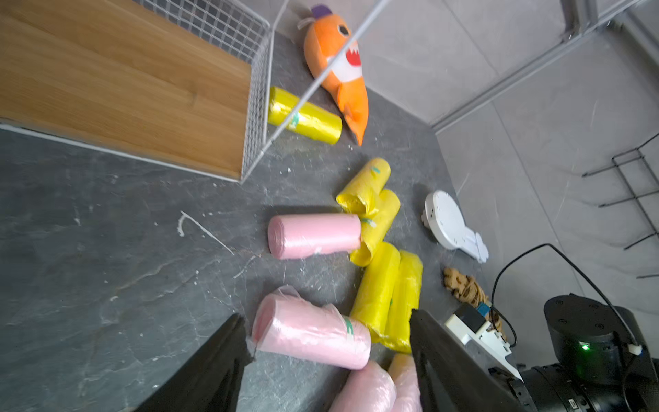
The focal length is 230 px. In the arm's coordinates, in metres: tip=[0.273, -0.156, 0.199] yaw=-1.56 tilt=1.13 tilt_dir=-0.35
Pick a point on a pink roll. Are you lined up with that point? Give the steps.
Pink roll: pixel (313, 333)
Spot straight below the gripper: (212, 337)
Error right in the picture ≈ 0.087 m
Error up in the picture ≈ 0.004 m
Picture right, in the arm's axes = (cos(yaw), sin(yaw)) = (cos(-1.56), sin(-1.56)) = (0.011, -1.000)
Picture up, in the arm's axes = (-sin(yaw), cos(yaw)) = (1.000, 0.011)
Move = error right × picture right + error up × picture up = 0.087 × (0.011, -1.000) + 0.004 × (1.000, 0.011) = (0.005, -0.087) m
New position = tip + move = (0.273, -0.156) + (0.005, -0.087) = (0.278, -0.243) m
Distance to move = √(0.005² + (-0.087)²) = 0.087 m
Lined up (within 0.02 m)? 0.087 ≥ 0.02, so no
